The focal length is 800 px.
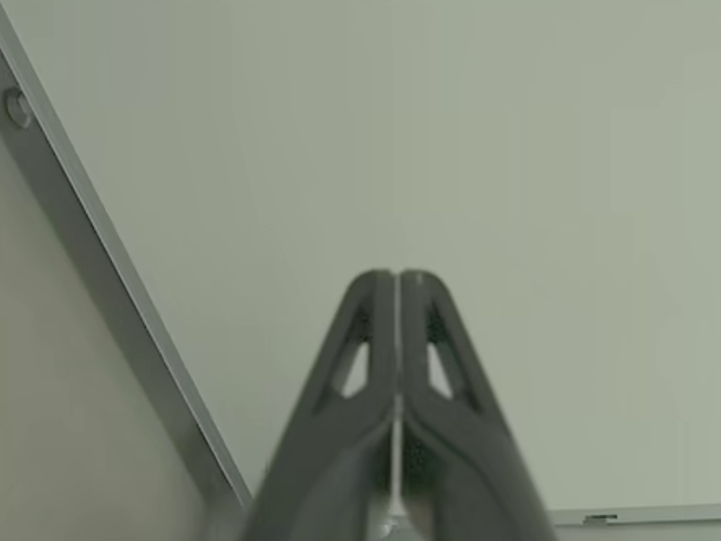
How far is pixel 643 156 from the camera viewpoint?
61.5 centimetres

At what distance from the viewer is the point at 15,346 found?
0.727 metres

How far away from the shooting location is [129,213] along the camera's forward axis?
740 mm

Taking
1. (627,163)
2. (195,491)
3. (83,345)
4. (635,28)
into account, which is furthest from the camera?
(195,491)

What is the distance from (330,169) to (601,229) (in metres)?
0.235

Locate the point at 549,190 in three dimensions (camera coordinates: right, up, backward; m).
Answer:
(0.158, 0.066, -0.651)

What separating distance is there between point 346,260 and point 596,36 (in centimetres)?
29.2

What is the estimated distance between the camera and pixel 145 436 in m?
0.909

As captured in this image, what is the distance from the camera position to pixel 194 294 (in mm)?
790

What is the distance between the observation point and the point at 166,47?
63.2 cm

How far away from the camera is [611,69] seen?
57.6 centimetres

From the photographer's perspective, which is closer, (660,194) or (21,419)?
(660,194)

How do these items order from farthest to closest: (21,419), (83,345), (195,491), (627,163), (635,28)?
(195,491) > (83,345) > (21,419) > (627,163) > (635,28)

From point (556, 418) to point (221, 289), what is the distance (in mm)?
362

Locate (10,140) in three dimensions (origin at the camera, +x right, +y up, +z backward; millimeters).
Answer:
(-330, 124, -750)

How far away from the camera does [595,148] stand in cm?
61.8

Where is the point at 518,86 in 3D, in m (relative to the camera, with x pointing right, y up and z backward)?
(0.123, 0.141, -0.600)

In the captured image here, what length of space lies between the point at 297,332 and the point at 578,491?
36.1 centimetres

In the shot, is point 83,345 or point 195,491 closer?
point 83,345

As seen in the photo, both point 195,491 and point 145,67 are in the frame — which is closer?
point 145,67

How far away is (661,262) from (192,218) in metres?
0.418

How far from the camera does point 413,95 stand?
0.620 metres

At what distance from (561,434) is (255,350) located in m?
0.328
